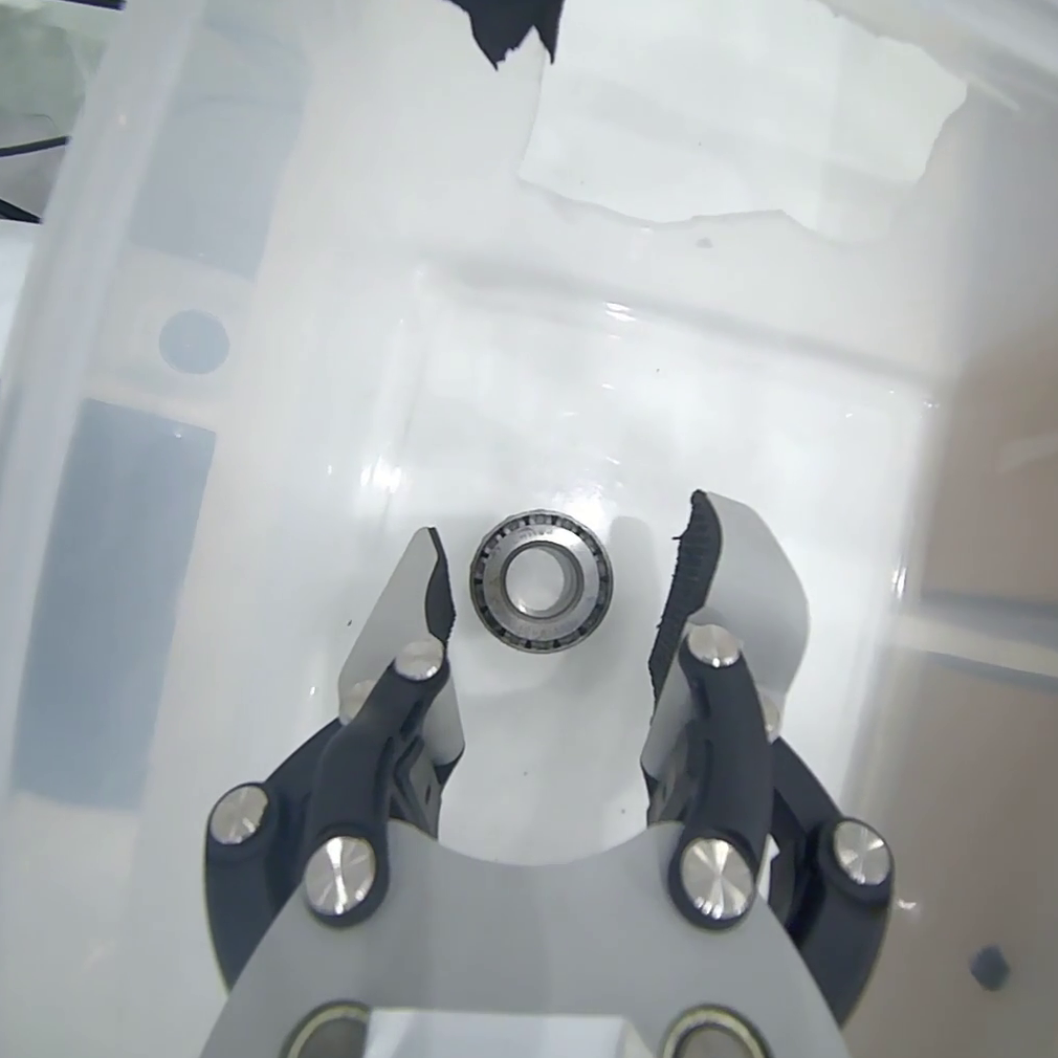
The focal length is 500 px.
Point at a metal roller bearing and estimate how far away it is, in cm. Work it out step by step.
Pixel: (542, 581)
Edges: (470, 581), (612, 581)
Apparent size = 612 - 470 = 142 px
Real size ~ 3.8 cm
Distance = focal length * real size / apparent size = 500 * 3.8 / 142 = 13.4 cm
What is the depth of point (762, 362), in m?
0.153
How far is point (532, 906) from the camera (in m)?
0.056
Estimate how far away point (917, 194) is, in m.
0.158
